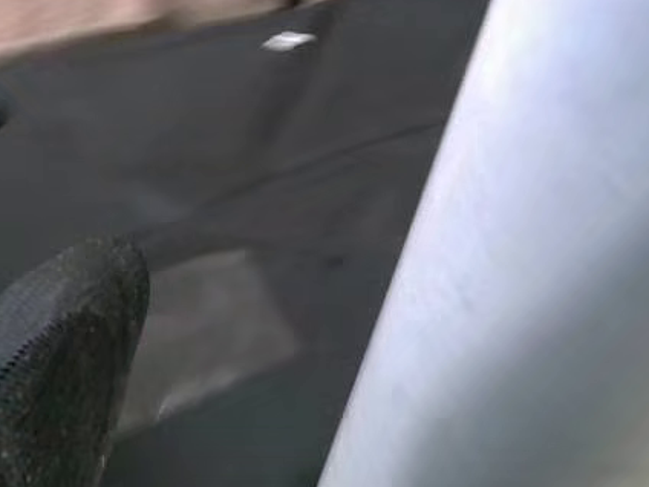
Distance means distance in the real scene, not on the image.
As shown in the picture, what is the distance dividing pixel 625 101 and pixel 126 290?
2.57 inches

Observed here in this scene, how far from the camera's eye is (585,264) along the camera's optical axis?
0.06 m

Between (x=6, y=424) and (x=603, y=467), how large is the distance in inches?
2.55

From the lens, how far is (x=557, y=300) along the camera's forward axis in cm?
6.7

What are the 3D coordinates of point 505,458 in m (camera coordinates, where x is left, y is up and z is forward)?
(-0.022, -0.026, 0.077)

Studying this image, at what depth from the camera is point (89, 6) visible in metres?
0.89

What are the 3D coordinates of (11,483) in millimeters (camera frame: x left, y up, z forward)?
(31, -24, 62)

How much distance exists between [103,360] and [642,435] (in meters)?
0.06

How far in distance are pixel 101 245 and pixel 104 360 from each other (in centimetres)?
1.7

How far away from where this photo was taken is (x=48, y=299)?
7.3cm

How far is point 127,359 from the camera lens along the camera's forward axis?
0.09 m

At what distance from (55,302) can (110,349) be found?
0.01 m

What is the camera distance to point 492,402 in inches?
2.99

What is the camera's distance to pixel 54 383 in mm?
69

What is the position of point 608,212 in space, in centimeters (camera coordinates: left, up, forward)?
(-2.8, 0.3, 6.1)

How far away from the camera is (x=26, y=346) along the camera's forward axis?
0.07m

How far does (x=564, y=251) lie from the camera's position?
0.215 feet
